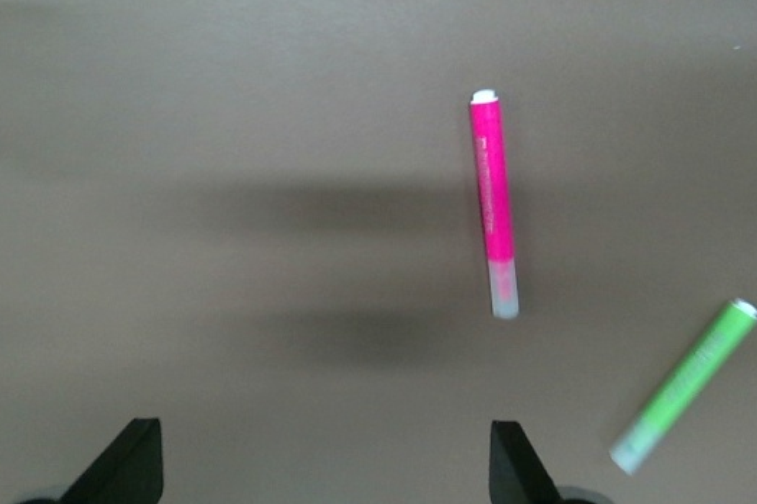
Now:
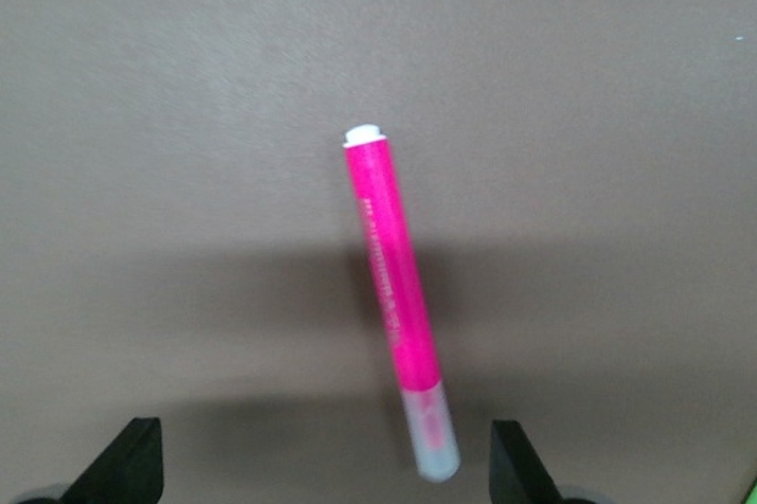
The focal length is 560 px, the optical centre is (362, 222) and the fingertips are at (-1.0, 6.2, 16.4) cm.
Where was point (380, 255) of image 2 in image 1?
[487, 175]
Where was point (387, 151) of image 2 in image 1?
[499, 109]
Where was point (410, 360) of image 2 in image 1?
[498, 241]
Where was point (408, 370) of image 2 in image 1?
[495, 247]
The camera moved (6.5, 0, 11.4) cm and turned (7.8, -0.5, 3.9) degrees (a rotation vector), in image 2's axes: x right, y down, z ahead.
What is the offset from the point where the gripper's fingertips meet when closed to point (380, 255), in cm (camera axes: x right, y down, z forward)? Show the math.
Same point in image 1: (487, 175)
Lens distortion: small
With the camera's turn undone = (487, 175) rotated by (-7.8, 0.5, -3.9) degrees = (491, 243)
Disparity in x = 491 − 380 = 111 px
Pixels from centre = 491 − 362 = 129 px
Depth = (focal length × move right − pixels from centre × move ahead) / disparity = (560 × 6.5 − 129 × 11.4) / 111 = (3640 − 1470.6) / 111 = 2169.4 / 111 = 19.5 cm
Right of the camera = (x − centre x) × depth / focal length = (380 − 362) × 19.5 / 560 = 0.6 cm
Down from the camera = (y − centre y) × depth / focal length = (255 − 222) × 19.5 / 560 = 1.1 cm
Offset = (right, down, depth) − fingertips = (0.6, 1.1, 19.5) − (-1.0, 6.2, 16.4) = (1.6, -5.1, 3.1) cm
Would the fingertips close on that exact spot? no
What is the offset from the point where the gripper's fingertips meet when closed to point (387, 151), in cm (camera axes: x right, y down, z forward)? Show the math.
Same point in image 1: (499, 109)
Lens distortion: small
With the camera's turn undone = (499, 109) rotated by (-7.8, 0.5, -3.9) degrees = (496, 177)
Disparity in x = 496 − 387 = 109 px
Pixels from centre = 496 − 362 = 134 px
Depth = (focal length × move right − pixels from centre × move ahead) / disparity = (560 × 6.5 − 134 × 11.4) / 109 = (3640 − 1527.6) / 109 = 2112.4 / 109 = 19.4 cm
Right of the camera = (x − centre x) × depth / focal length = (387 − 362) × 19.4 / 560 = 0.9 cm
Down from the camera = (y − centre y) × depth / focal length = (151 − 222) × 19.4 / 560 = -2.5 cm
Offset = (right, down, depth) − fingertips = (0.9, -2.5, 19.4) − (-1.0, 6.2, 16.4) = (1.9, -8.7, 3.0) cm
Would the fingertips close on that exact spot? no
